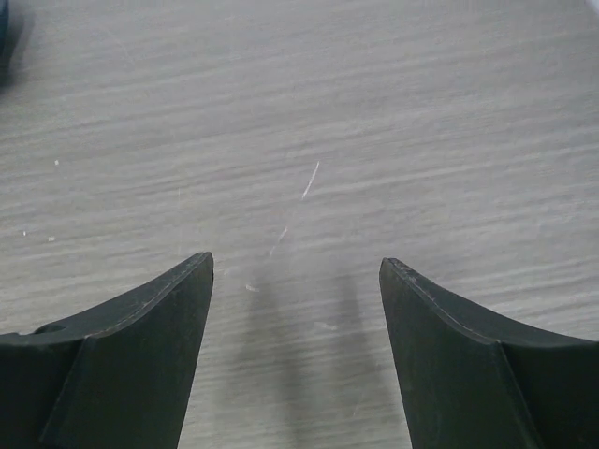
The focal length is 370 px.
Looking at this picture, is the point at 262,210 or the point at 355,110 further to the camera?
the point at 355,110

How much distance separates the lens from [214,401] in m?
0.190

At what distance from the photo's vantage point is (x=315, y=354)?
0.639 feet

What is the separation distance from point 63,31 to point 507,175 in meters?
0.396

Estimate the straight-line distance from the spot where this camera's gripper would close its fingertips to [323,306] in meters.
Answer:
0.065

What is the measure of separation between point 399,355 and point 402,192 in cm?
12.9

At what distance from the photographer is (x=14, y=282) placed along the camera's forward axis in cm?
23.1

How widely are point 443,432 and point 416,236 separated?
5.58 inches

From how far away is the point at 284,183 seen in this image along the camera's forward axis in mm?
242

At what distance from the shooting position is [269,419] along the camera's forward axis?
0.603ft

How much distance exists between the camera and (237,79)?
11.32 inches

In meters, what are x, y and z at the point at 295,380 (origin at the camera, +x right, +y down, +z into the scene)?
(-0.003, 0.081, 0.190)

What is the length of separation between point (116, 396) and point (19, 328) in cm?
19.6

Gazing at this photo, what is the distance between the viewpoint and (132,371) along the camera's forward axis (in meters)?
0.081

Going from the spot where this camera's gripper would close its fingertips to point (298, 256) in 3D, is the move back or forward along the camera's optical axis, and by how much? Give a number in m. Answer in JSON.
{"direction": "forward", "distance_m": 0.070}

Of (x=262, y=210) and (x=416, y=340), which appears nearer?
(x=416, y=340)

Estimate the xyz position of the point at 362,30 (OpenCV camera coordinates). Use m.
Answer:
(0.050, -0.158, 0.297)

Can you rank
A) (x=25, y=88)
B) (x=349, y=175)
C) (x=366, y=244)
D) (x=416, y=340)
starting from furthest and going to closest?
(x=25, y=88), (x=349, y=175), (x=366, y=244), (x=416, y=340)

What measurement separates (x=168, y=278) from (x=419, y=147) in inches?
7.45

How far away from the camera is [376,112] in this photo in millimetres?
259

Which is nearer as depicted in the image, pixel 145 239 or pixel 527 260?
pixel 527 260

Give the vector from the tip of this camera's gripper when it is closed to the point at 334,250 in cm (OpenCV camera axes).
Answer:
(2.3, -0.2, 6.9)

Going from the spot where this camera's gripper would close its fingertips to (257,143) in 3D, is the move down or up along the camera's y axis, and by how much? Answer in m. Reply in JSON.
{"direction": "up", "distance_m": 0.075}

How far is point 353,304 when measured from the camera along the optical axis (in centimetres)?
20.4

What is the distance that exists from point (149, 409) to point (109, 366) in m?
0.026

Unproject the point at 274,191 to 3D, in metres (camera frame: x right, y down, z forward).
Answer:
(-0.017, -0.021, 0.240)

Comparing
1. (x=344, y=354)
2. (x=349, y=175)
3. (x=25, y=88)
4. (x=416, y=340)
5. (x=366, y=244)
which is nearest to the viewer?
(x=416, y=340)
